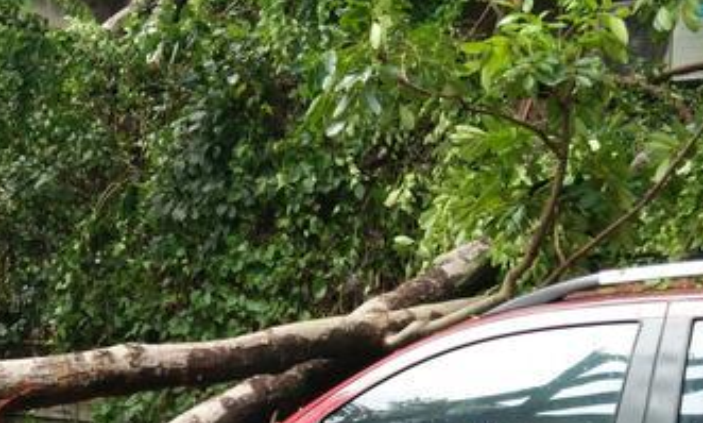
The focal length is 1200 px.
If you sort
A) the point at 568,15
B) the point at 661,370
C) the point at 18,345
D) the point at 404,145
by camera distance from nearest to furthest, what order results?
the point at 661,370 < the point at 568,15 < the point at 404,145 < the point at 18,345

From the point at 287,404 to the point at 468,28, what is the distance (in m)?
4.31

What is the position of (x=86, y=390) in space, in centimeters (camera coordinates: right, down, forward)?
(-97, 65, 430)

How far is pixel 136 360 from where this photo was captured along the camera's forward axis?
4554mm

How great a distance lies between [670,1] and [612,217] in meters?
1.00

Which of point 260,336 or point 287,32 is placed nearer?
point 260,336

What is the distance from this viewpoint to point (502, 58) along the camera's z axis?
462 cm

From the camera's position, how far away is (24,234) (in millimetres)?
9405

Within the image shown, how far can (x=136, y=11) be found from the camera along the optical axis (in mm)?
10553

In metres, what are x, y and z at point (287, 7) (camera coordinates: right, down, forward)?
(-0.49, -1.55, 9.19)

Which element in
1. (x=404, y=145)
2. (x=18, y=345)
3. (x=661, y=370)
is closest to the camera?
(x=661, y=370)

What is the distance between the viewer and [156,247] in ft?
28.0

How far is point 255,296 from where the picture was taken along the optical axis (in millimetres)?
8111

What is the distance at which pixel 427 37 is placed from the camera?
517 centimetres

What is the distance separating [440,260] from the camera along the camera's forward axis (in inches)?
267

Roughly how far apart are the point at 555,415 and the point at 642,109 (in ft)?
13.0

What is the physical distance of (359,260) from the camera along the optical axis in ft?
26.0

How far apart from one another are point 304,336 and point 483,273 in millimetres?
1771

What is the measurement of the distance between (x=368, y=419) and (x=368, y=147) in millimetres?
4111

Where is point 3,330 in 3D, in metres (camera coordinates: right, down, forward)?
(-2.85, 0.97, 9.60)

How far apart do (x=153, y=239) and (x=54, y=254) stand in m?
1.16

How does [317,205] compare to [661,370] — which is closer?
[661,370]
